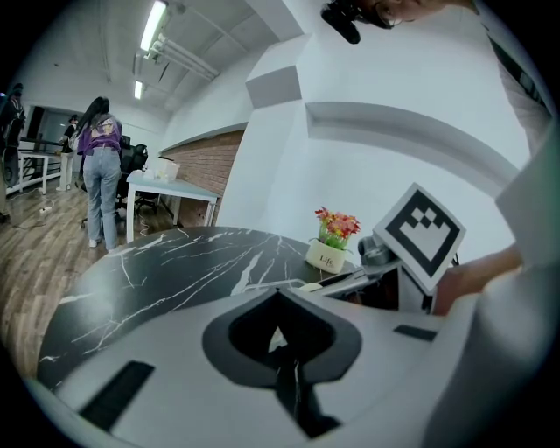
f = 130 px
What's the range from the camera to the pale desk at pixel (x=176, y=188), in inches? roughly 36.4 inches
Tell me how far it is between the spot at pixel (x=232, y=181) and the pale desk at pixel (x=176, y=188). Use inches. roughly 21.9 inches
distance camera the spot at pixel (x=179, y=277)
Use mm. roughly 175 millimeters
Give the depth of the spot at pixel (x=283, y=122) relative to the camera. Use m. roughly 0.641 meters
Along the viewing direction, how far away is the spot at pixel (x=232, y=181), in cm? roughly 83.6 centimeters
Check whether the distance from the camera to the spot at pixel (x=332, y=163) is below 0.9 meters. yes
